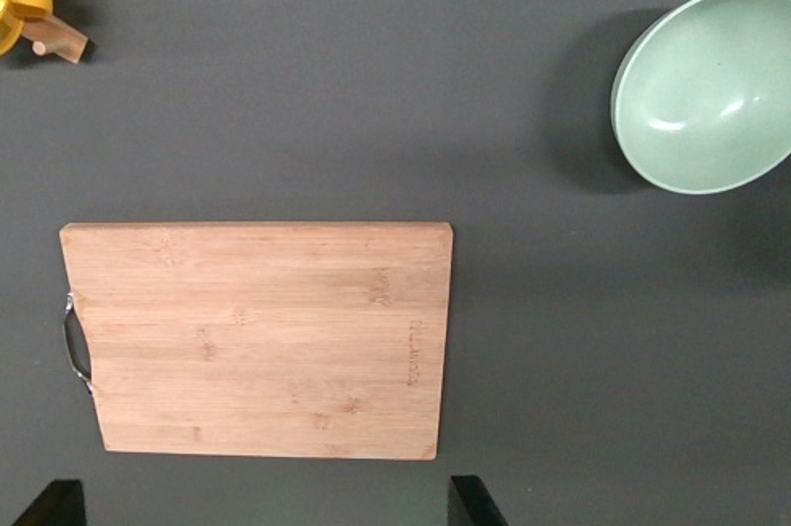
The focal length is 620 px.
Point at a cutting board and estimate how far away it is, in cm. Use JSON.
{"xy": [259, 339], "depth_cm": 55.8}
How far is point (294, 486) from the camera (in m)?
0.641
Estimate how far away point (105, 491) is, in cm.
66.2
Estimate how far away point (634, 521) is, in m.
0.629
